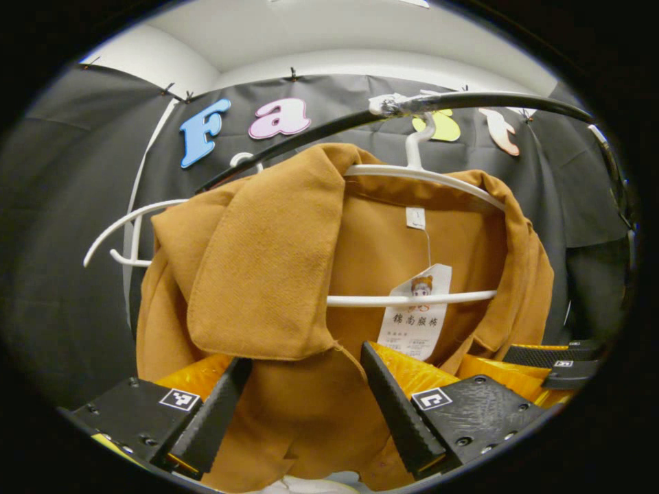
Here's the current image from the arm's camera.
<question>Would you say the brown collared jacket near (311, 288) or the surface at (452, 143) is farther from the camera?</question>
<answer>the surface at (452, 143)</answer>
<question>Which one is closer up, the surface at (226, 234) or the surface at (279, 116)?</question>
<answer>the surface at (226, 234)</answer>
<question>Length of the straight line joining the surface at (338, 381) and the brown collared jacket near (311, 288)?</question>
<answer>0.072 m</answer>
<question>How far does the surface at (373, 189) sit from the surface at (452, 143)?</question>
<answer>0.645 m</answer>
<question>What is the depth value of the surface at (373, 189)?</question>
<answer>0.127 m</answer>
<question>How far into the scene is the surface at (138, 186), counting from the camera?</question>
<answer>0.568 m</answer>
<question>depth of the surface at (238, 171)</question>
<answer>0.272 m</answer>
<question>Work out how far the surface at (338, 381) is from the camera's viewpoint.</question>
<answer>0.107 m</answer>
